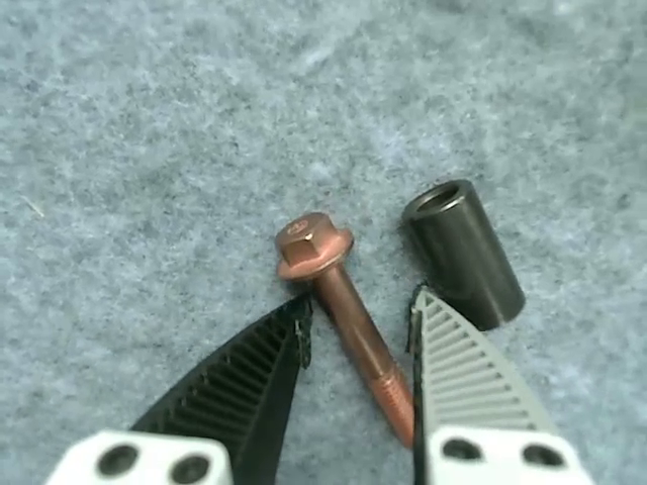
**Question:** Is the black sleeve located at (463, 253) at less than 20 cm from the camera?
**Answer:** Yep

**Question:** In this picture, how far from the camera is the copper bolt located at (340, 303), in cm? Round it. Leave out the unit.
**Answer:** 11

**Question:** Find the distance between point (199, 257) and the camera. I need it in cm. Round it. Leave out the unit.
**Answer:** 12

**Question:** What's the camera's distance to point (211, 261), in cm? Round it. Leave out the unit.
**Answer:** 12

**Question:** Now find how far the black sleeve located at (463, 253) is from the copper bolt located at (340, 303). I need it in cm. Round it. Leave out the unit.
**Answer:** 3

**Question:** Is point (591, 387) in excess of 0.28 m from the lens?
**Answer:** Nope

